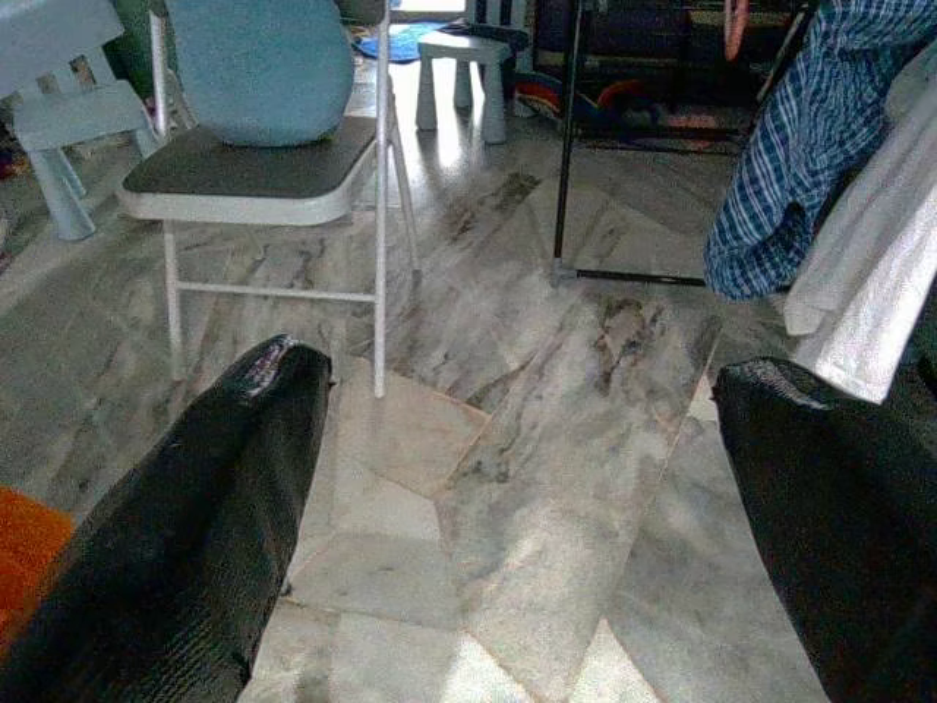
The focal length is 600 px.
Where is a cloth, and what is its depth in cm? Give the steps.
Position in the image: (822, 125)
Edges: (763, 114), (859, 163)
Size in the image = √((859 - 763)² + (163 - 114)²) = 108 px
Real size ≈ 12.3 cm
Distance = focal length · real size / size in the image = 600 · 12.3 / 108 = 68.3 cm
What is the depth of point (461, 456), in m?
0.995
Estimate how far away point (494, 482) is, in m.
0.954
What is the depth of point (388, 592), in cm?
83.1
